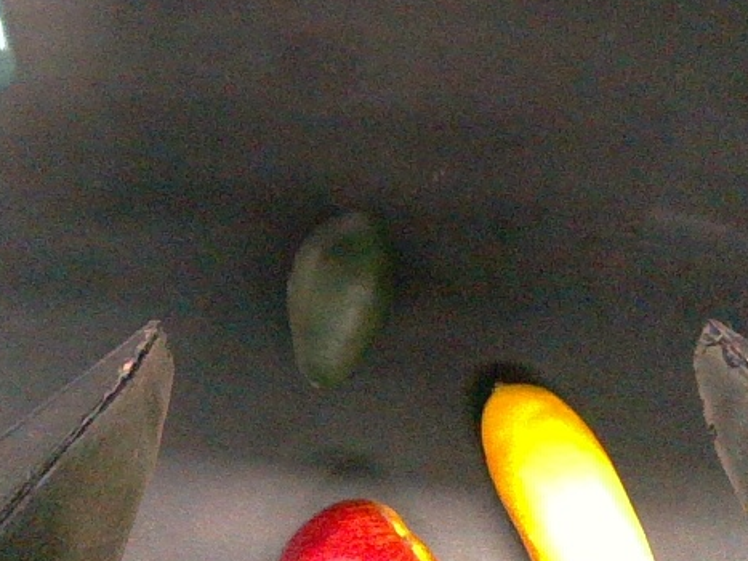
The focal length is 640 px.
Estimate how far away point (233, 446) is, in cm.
32.7
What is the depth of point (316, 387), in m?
0.33
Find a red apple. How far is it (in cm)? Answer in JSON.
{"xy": [356, 537], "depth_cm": 27.2}
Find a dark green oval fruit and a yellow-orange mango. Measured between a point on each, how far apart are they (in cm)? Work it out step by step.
Dark green oval fruit: pixel (337, 292), depth ≈ 32.8 cm
Yellow-orange mango: pixel (561, 476), depth ≈ 27.4 cm
Gap across the image ≈ 12.3 cm
Depth gap = 32.8 - 27.4 = 5.4 cm
Straight-line distance = sqrt(gap across the image^2 + depth gap^2) = sqrt(12.3^2 + 5.4^2) = 13.4 cm
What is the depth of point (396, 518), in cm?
29.2
